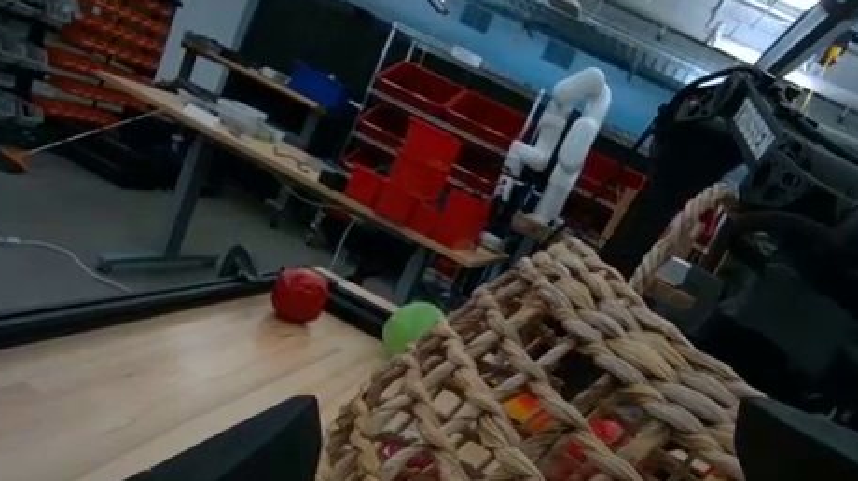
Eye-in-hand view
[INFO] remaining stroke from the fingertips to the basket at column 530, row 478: 4.1 cm.
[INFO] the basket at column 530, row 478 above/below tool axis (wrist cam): Down 3.9 cm.
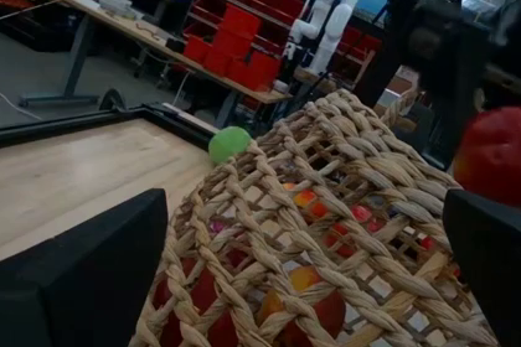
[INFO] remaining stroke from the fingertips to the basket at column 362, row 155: 7.8 cm.
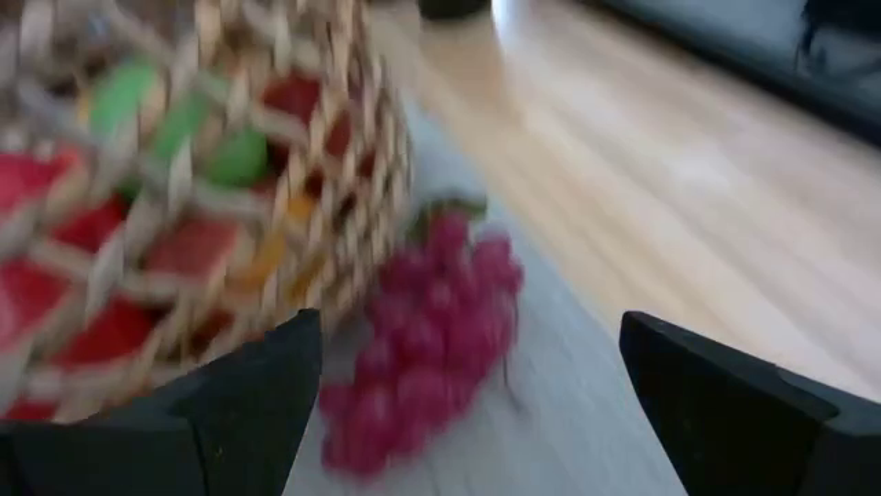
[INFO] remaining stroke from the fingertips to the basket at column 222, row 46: 3.2 cm.
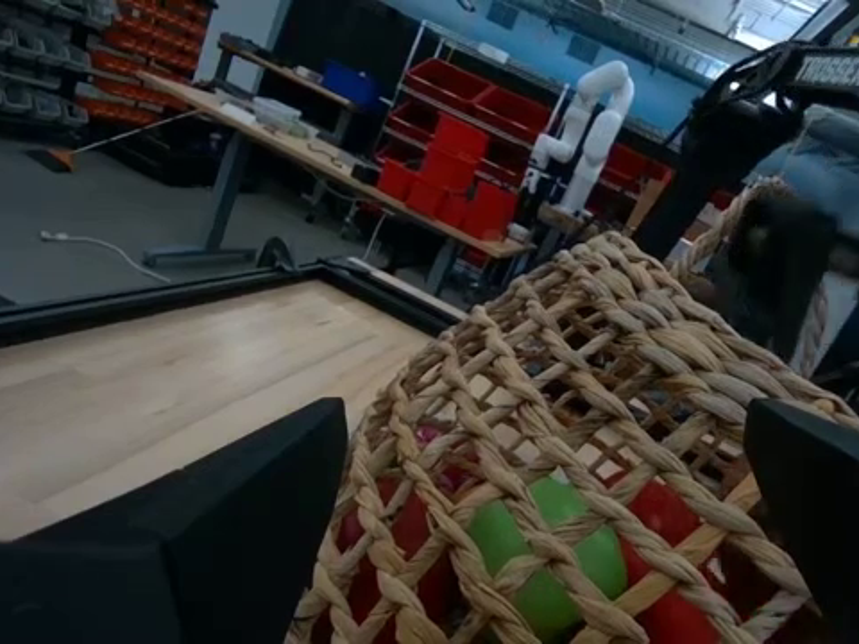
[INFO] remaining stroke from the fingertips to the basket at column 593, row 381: 5.5 cm.
